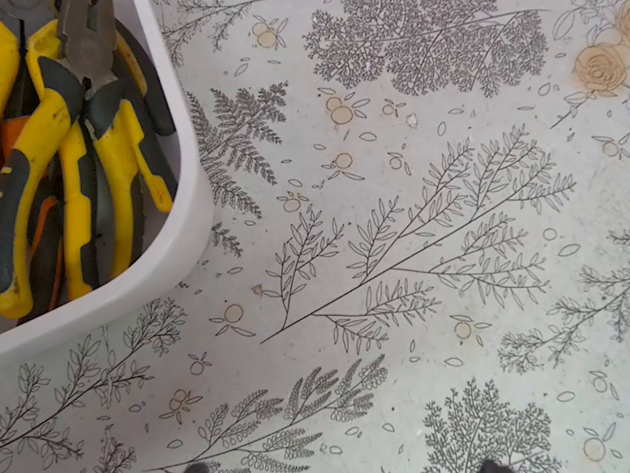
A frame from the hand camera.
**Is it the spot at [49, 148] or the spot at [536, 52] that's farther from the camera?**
the spot at [536, 52]

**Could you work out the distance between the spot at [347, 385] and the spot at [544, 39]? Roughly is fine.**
7 inches

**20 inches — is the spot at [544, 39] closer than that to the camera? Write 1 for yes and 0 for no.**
1

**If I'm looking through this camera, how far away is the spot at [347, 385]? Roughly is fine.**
8 inches

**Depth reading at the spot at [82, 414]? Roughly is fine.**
9 inches

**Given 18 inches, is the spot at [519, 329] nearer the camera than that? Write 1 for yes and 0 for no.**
1

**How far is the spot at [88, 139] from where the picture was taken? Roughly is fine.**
8 inches

